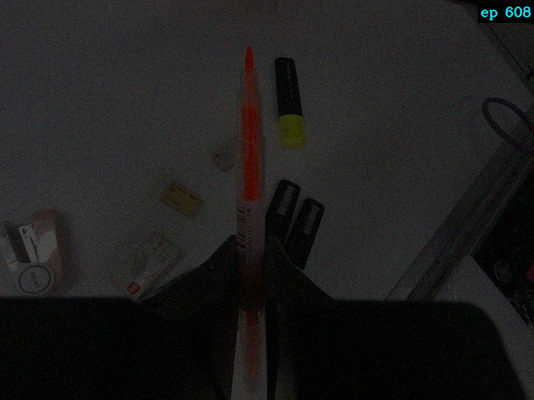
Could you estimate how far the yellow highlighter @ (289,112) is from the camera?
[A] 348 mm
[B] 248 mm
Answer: [A]
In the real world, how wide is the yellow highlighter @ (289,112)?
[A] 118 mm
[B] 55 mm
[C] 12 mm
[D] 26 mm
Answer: [D]
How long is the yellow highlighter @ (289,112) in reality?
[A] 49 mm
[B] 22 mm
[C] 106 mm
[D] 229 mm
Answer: [C]
